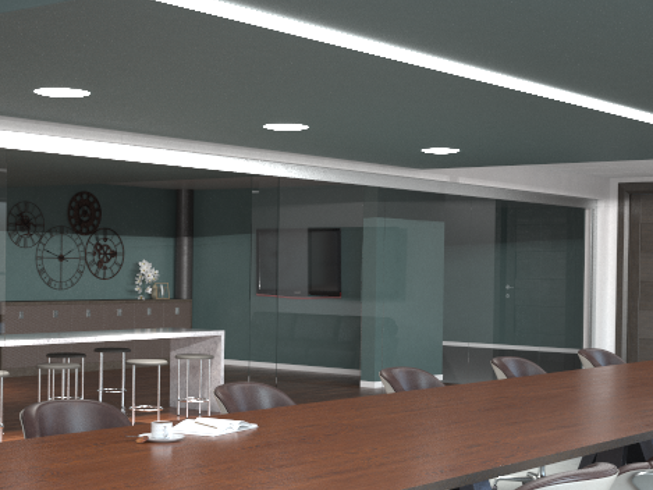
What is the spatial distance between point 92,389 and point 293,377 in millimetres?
4249

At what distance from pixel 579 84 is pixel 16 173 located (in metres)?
6.74

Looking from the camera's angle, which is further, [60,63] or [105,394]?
[105,394]

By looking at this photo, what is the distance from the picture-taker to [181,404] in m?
10.8

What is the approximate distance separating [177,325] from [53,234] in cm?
202

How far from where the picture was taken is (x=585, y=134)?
701 cm

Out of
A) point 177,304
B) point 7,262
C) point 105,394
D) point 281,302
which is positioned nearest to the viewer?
point 281,302

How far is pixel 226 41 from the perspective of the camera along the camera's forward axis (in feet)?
13.9

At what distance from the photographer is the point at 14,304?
13419 mm

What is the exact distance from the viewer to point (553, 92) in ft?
17.3

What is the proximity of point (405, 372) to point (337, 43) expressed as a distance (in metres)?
2.46

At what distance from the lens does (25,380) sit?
513 inches

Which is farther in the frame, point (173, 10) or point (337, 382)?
point (337, 382)

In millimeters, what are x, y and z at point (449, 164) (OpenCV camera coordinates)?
(910, -594, 9217)

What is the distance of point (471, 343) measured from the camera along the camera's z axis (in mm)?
10536

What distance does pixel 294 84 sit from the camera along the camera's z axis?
5.23 m

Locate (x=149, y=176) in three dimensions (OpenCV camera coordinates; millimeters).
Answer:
(-1553, -604, 10842)

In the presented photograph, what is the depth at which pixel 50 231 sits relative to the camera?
47.1 ft

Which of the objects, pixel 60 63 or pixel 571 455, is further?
pixel 60 63

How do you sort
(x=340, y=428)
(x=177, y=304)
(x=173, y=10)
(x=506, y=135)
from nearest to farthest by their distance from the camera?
1. (x=173, y=10)
2. (x=340, y=428)
3. (x=506, y=135)
4. (x=177, y=304)

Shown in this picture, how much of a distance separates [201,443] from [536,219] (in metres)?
8.01

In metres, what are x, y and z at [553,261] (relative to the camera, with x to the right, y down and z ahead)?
(2.15, 0.15, 11.72)

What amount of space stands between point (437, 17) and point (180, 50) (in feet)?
3.55
